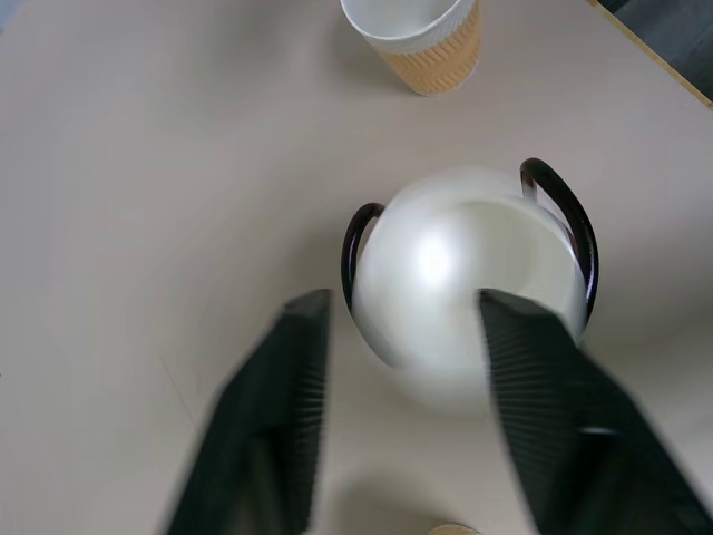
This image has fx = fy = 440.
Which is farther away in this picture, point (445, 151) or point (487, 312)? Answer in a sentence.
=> Of the two, point (445, 151) and point (487, 312), the farther is point (445, 151).
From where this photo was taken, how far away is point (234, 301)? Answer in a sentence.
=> Seen from the camera, point (234, 301) lies at a depth of 33 centimeters.
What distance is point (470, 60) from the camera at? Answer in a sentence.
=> Along the camera's viewing axis, point (470, 60) is 26 centimeters out.
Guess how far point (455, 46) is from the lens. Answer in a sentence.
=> Relative to the camera, point (455, 46) sits at a depth of 23 centimeters.
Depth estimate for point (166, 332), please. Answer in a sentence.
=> Point (166, 332) has a depth from the camera of 36 centimeters.
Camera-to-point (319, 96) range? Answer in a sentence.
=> The distance from the camera to point (319, 96) is 31 centimeters.
